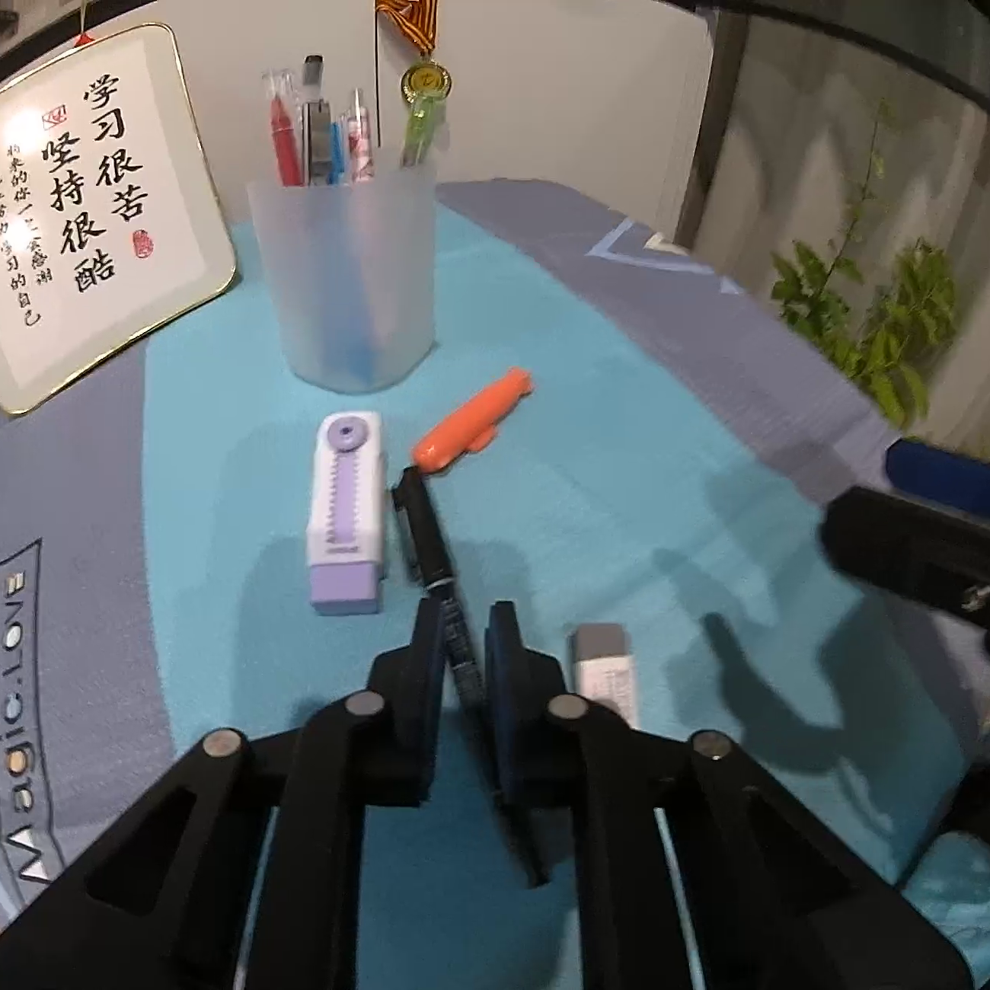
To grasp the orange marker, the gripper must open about 0.018 meters.
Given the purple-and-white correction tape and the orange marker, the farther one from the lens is the orange marker.
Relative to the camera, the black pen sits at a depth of 0.145 meters.
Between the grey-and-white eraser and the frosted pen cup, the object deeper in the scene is the frosted pen cup.
